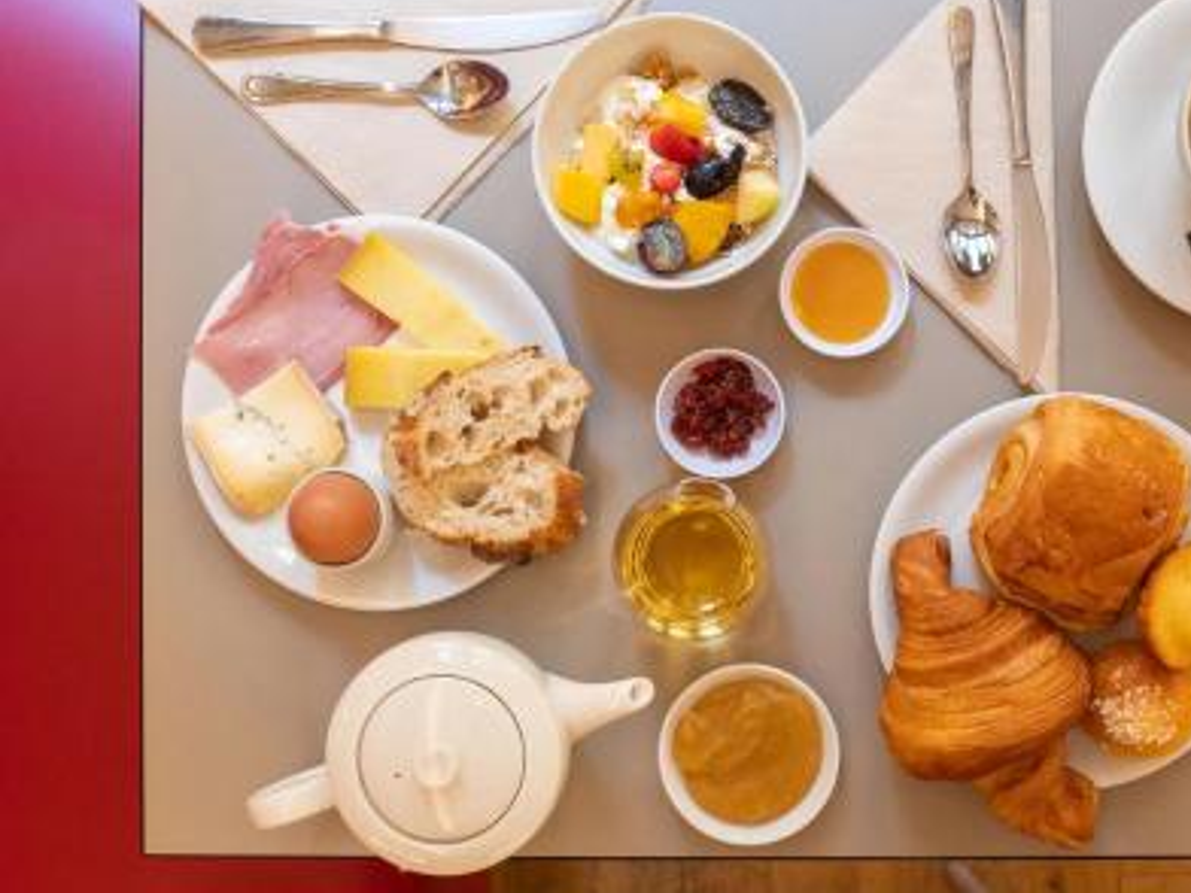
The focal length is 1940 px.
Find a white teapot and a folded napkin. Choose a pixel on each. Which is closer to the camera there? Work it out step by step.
White teapot: at (448, 751), depth ≈ 92.1 cm
Folded napkin: at (387, 129), depth ≈ 103.3 cm
Comparison: 92.1 < 103.3
Closer to the camera: white teapot
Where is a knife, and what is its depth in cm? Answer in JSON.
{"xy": [1025, 186], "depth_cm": 102.2}
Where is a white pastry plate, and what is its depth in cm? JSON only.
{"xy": [958, 499], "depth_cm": 101.8}
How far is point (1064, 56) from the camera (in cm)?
103.0
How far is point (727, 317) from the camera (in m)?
1.033
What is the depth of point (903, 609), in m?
0.987
